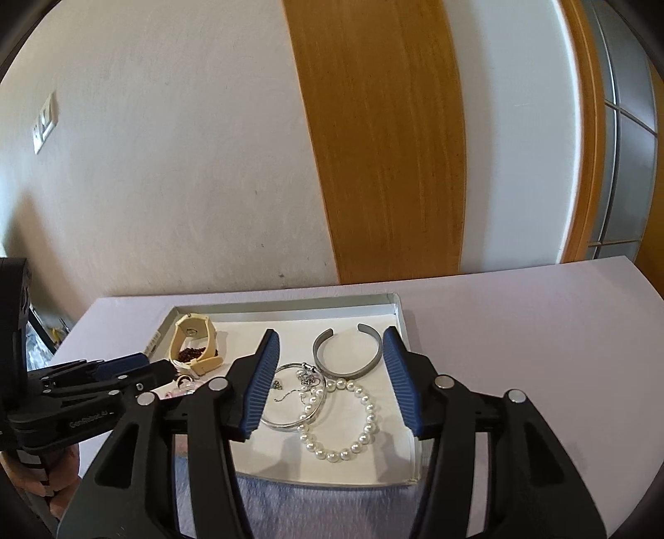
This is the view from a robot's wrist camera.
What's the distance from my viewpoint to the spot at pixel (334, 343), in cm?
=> 25.4 cm
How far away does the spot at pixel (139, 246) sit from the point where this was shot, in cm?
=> 36.1 cm
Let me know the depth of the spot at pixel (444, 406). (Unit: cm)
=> 6.5 cm
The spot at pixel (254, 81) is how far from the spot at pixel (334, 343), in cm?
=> 29.5 cm
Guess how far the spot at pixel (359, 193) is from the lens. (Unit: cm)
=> 26.7 cm
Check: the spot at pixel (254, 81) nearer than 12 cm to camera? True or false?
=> False
